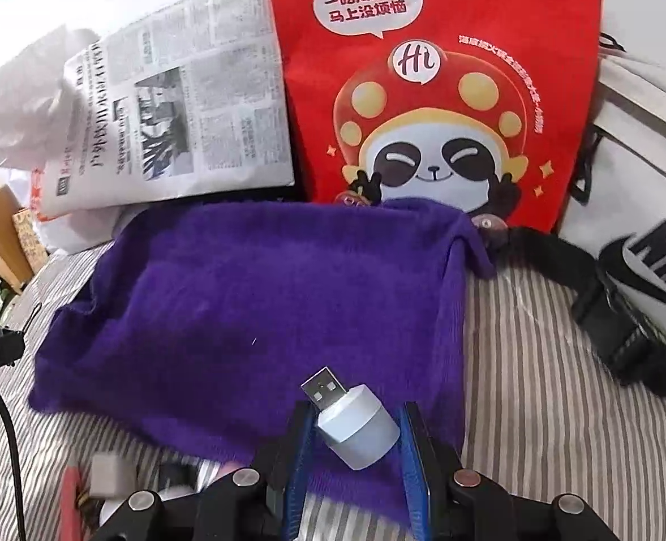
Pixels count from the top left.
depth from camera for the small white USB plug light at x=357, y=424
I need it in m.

roughly 0.109 m

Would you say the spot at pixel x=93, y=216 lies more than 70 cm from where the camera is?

no

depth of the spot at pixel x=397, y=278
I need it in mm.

roughly 265 mm

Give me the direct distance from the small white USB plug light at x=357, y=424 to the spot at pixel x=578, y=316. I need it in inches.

roughly 8.0 in

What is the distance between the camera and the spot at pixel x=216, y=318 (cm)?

roughly 26.1 cm

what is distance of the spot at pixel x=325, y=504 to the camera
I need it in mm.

roughly 156 mm

